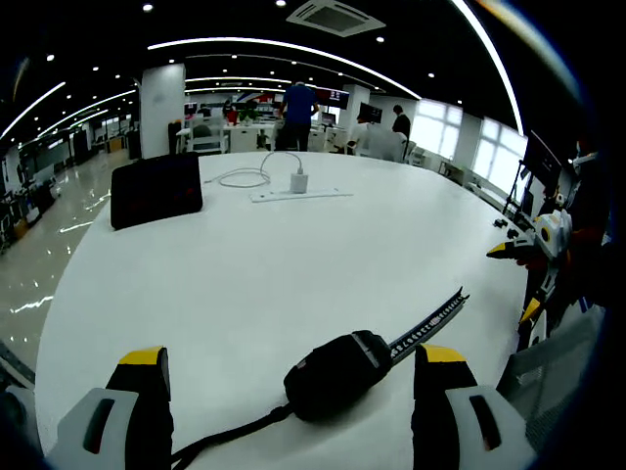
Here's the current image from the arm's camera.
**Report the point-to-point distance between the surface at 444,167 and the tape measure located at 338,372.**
565.7 centimeters

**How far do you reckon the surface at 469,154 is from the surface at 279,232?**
569.7 centimeters

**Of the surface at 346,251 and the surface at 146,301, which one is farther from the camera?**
The surface at 346,251

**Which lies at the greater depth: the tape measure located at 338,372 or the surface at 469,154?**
The surface at 469,154

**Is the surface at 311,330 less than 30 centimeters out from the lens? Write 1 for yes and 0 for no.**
1

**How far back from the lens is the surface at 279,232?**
38.4 centimeters

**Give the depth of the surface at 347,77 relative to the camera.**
450.4 centimeters

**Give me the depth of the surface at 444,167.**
404.2 centimeters

